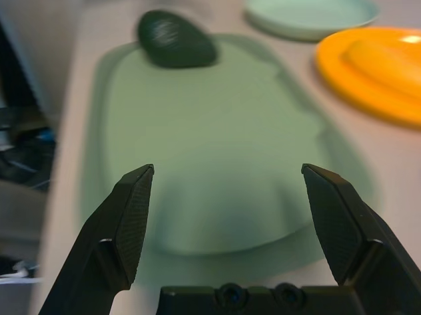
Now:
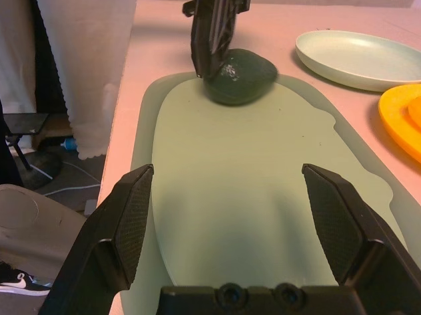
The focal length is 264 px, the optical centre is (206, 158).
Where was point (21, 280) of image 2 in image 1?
[18, 270]
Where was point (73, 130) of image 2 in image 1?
[47, 121]
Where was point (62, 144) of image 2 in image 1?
[37, 136]
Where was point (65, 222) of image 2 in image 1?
[42, 207]
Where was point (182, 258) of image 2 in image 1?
hidden
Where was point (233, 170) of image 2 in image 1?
[175, 131]
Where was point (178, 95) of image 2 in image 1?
[124, 67]
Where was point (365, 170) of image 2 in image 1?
[301, 116]
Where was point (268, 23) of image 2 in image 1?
out of view
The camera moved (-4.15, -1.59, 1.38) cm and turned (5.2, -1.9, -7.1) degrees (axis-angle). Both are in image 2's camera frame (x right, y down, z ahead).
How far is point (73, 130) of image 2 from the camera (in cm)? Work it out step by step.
In image 1: (47, 121)
Lens distortion: small
With the camera's turn undone = (47, 121) rotated by (-5.2, 1.9, 7.1) degrees = (65, 127)
Disparity in x = 65 − 73 = -8 px, too small to triangulate
Estimated depth ≈ 118.1 cm
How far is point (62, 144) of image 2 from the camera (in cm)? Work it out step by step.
In image 1: (37, 136)
Lens distortion: small
With the camera's turn undone = (37, 136) rotated by (-5.2, 1.9, 7.1) degrees = (53, 141)
Disparity in x = 53 − 62 = -9 px, too small to triangulate
Estimated depth ≈ 124.1 cm
